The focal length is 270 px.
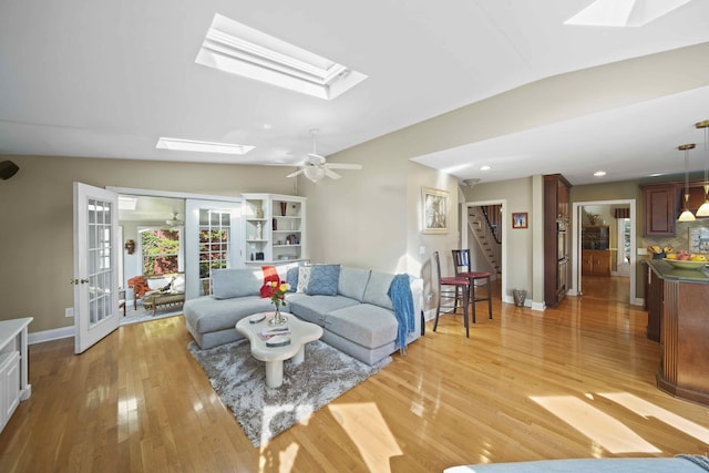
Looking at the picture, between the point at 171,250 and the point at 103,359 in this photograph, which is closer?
the point at 103,359

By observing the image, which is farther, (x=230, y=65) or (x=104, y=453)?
(x=230, y=65)

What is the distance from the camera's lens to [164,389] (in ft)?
8.00

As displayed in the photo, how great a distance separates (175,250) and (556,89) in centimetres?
769

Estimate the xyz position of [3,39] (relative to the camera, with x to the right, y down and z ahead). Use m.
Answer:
(-2.10, -1.18, 1.61)

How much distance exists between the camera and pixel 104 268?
12.5 ft

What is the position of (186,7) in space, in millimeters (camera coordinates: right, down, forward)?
(-963, -1316, 1540)

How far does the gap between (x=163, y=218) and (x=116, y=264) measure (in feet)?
8.43

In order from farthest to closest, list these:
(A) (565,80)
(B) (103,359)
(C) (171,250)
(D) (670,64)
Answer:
(C) (171,250) → (B) (103,359) → (A) (565,80) → (D) (670,64)

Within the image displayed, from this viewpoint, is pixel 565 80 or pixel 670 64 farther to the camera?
pixel 565 80

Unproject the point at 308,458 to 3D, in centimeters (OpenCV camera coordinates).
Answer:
(-29, 139, 169)

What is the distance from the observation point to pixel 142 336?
3738 millimetres

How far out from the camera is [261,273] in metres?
4.33

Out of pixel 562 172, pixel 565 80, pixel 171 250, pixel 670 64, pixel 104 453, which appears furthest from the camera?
pixel 171 250

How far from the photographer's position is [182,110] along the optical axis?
2.72 meters

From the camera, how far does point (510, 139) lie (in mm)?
2971

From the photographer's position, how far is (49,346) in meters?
3.45

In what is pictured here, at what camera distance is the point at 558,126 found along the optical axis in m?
2.66

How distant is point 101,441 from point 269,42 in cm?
312

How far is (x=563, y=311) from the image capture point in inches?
184

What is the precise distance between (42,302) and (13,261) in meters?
0.63

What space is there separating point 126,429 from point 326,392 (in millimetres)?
1459

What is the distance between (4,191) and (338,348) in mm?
4773
